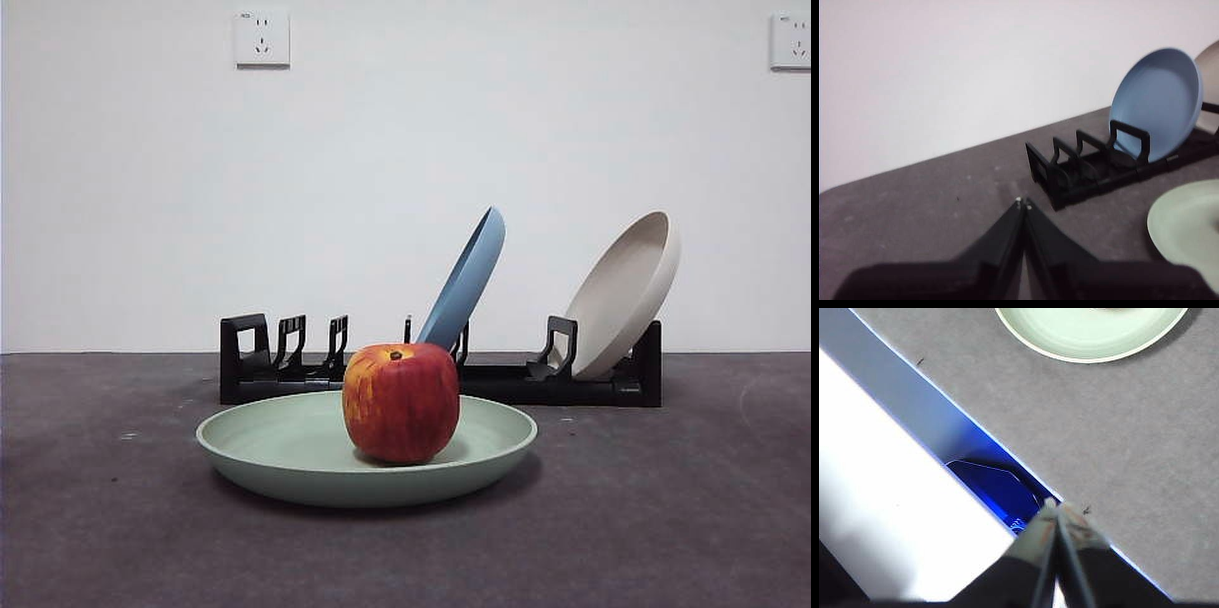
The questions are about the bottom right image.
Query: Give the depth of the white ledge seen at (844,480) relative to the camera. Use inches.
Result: ~17.3 inches
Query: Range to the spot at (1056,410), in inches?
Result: ~16.1 inches
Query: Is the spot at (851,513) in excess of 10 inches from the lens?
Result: yes
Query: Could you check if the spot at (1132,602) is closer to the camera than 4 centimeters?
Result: no
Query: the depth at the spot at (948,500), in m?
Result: ~0.414 meters
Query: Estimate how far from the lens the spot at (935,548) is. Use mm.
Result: ~410 millimeters
